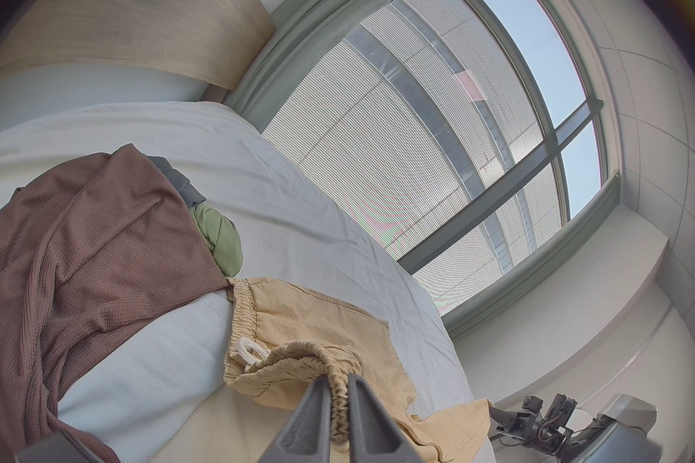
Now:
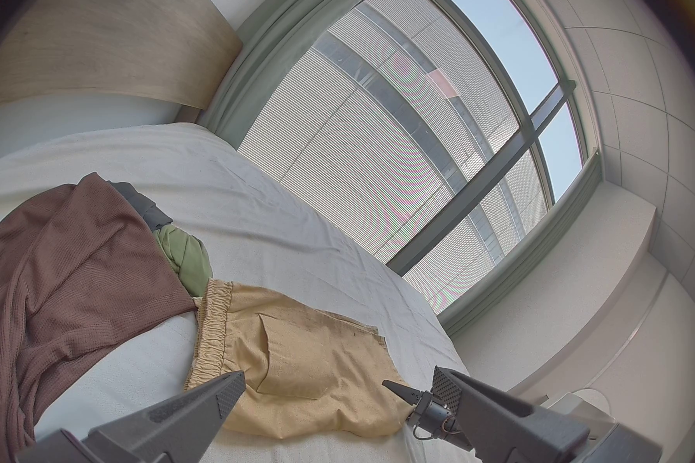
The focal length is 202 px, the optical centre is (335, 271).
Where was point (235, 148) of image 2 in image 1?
[260, 131]
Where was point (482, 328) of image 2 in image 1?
[482, 334]
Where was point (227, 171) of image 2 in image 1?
[252, 154]
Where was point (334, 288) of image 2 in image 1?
[350, 280]
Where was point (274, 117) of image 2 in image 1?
[300, 105]
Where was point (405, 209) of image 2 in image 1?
[418, 207]
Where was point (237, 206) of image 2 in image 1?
[263, 190]
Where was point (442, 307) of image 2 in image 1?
[445, 310]
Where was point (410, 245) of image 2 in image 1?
[422, 245]
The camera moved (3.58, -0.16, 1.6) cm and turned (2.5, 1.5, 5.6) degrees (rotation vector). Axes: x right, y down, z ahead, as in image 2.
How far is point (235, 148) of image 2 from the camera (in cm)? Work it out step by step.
In image 1: (260, 131)
Lens distortion: too large to triangulate
Depth by eye ≈ 90.6 cm
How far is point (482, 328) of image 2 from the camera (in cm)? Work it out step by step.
In image 1: (482, 334)
Lens distortion: too large to triangulate
Depth by eye ≈ 165.4 cm
